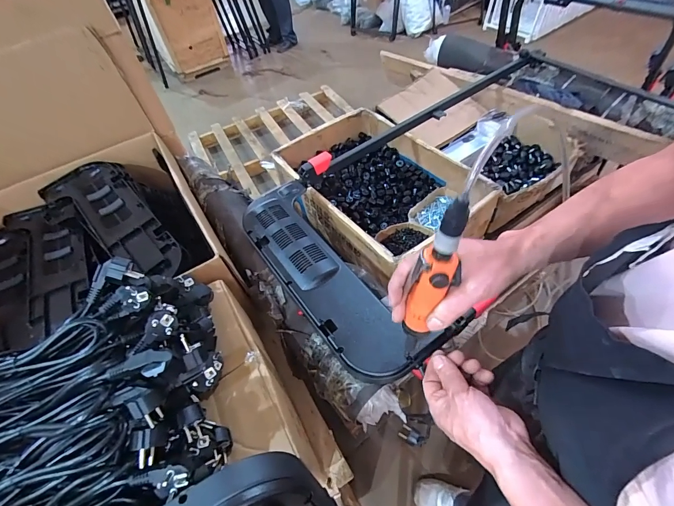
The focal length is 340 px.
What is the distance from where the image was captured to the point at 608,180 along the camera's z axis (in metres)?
0.419

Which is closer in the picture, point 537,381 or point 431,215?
point 537,381

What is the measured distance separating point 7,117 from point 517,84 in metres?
1.372

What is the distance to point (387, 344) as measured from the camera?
0.545 meters

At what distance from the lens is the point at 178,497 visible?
0.335 metres

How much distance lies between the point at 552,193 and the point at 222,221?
2.940 feet

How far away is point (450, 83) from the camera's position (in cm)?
111.7

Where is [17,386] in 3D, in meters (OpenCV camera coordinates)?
(-0.393, 0.165, 0.424)

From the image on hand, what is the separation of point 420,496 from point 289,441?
3.017 ft

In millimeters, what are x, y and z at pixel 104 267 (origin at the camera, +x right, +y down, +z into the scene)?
(-310, 19, 459)

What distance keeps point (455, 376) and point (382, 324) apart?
0.154 m

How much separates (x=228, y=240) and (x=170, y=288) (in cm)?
27.0

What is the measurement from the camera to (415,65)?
1.254 meters

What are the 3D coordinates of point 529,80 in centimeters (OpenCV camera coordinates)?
(59.2, -53.0, 106.1)

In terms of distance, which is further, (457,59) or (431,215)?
(457,59)

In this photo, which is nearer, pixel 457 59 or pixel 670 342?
pixel 670 342

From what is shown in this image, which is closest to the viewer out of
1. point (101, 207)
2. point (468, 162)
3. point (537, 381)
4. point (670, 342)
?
point (670, 342)

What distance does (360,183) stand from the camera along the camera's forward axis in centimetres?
101.9

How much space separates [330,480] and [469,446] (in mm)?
382

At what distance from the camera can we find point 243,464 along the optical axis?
35.3 centimetres

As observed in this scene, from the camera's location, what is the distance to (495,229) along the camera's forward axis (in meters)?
0.933

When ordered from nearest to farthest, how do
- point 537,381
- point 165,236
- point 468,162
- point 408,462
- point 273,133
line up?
point 537,381
point 165,236
point 468,162
point 408,462
point 273,133

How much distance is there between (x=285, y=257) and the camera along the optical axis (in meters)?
0.654
